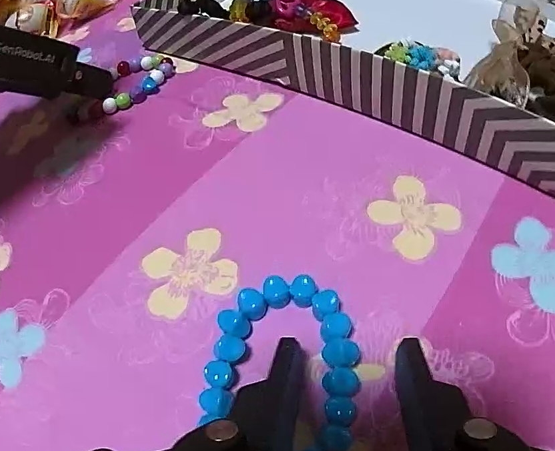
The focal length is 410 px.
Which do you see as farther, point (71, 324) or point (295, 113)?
point (295, 113)

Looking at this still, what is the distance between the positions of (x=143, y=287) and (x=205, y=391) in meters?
0.054

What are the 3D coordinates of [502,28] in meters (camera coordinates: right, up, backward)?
(0.127, 0.120, -0.196)

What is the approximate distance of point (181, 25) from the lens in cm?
23.6

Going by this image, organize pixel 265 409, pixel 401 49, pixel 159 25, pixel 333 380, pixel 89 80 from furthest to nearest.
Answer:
pixel 159 25 → pixel 89 80 → pixel 401 49 → pixel 333 380 → pixel 265 409

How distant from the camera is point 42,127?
243 millimetres

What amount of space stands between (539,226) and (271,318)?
0.115 metres

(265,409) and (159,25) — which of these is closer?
(265,409)

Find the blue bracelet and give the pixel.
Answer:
(338, 326)

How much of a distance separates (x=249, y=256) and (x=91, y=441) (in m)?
0.091

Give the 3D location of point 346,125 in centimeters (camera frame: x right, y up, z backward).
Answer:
(3.3, 4.9, -19.7)

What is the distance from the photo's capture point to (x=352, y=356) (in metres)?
0.121

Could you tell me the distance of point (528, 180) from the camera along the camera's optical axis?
0.157 m

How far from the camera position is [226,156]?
7.60 inches

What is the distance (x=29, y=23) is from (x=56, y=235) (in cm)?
30.8

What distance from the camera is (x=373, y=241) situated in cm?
15.3

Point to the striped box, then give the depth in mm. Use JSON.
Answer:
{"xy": [444, 109], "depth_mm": 162}

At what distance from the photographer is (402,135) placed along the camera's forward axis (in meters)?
0.188

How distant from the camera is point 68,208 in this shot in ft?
0.619
